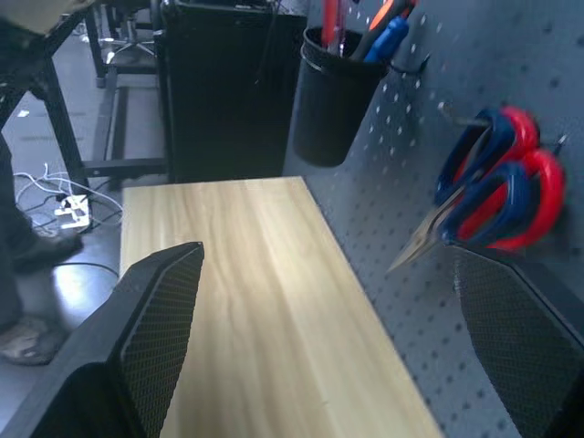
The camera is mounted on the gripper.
- Which of the two, the point at (x=559, y=47) or the point at (x=329, y=420), is further from the camera?
- The point at (x=329, y=420)
- Camera distance of the point at (x=63, y=197)? Report lengths in m. No need to be exact.
- 1.29 metres
- What's the distance from my viewpoint to the point at (x=547, y=194)? Report lengths in m. No need to be exact.
- 0.19 metres
